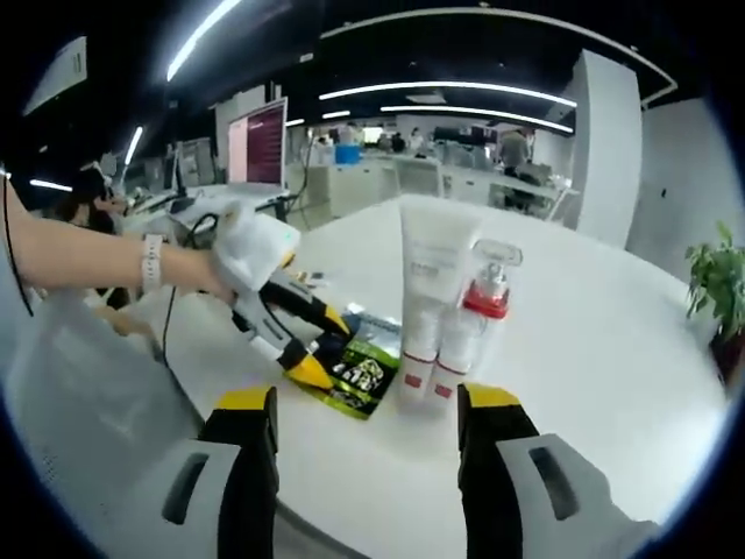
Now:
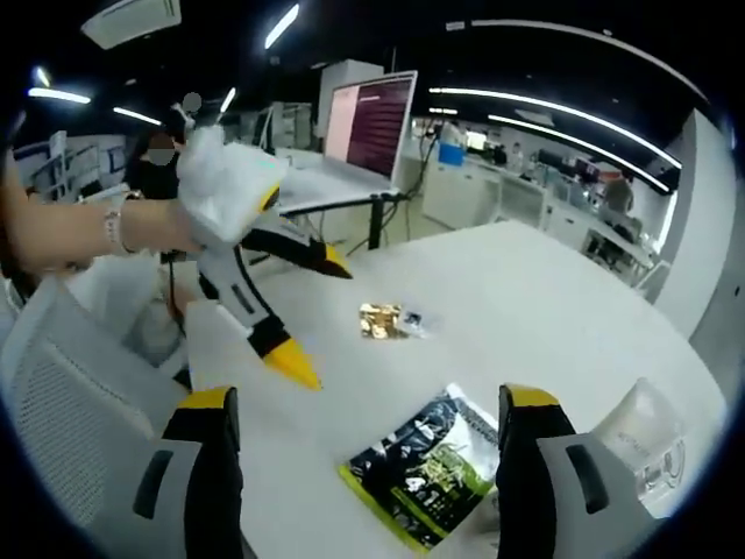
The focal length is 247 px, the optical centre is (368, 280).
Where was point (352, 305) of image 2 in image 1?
hidden
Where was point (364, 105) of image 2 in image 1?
[254, 132]
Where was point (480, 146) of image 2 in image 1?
[375, 139]
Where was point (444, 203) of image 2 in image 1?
[348, 199]
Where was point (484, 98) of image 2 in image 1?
[375, 92]
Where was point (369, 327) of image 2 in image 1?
hidden
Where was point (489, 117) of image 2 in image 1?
[382, 109]
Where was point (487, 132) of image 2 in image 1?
[382, 124]
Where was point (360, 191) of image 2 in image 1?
[262, 200]
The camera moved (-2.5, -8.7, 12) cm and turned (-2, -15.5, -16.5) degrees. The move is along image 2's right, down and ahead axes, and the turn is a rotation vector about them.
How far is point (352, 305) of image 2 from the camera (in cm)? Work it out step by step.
Match in image 1: hidden, so can't triangulate
Depth ≈ 37.0 cm
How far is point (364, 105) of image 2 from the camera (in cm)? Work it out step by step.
Match in image 1: (254, 132)
Lens distortion: too large to triangulate
Depth ≈ 45.4 cm
